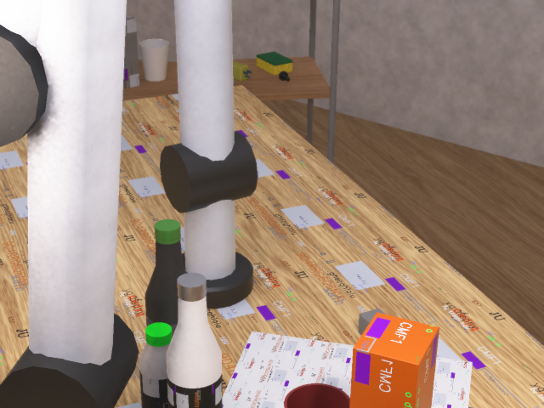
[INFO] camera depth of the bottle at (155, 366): 113.5 cm
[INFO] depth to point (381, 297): 144.9 cm
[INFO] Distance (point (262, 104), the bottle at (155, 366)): 108.6 cm
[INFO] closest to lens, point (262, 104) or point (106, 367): point (106, 367)
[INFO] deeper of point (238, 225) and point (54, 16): point (238, 225)
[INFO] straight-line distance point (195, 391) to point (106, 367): 12.4 cm
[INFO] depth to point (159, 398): 115.2 cm
